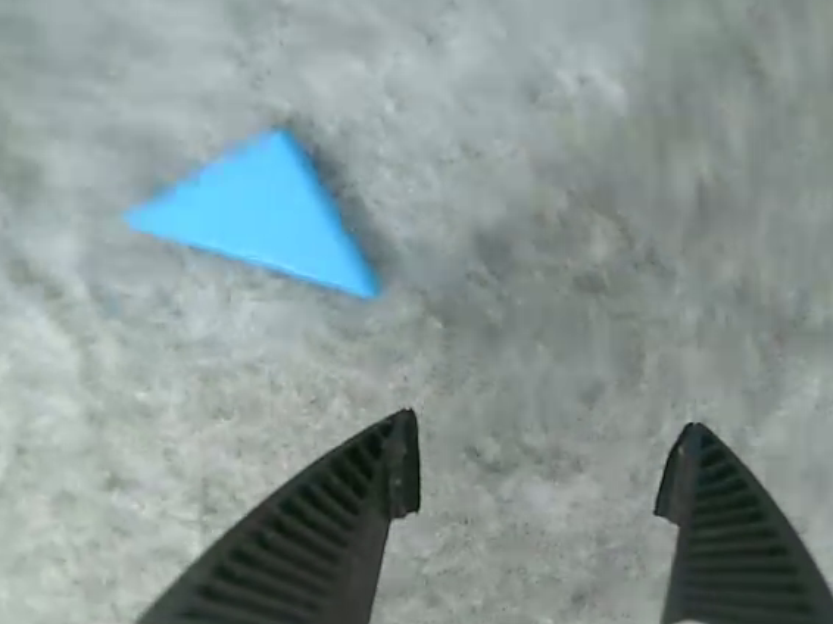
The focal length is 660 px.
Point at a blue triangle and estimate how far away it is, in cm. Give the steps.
Location: (262, 218)
Opposite edges: (249, 262), (287, 132)
Size in pixels = √((287 − 249)² + (262 − 132)²) = 135 px
Actual size ≈ 2.5 cm
Distance from the camera = focal length × actual size / size in pixels = 660 × 2.5 / 135 = 12.2 cm
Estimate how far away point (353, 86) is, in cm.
12.6
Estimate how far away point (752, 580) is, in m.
0.087
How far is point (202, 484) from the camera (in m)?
0.146
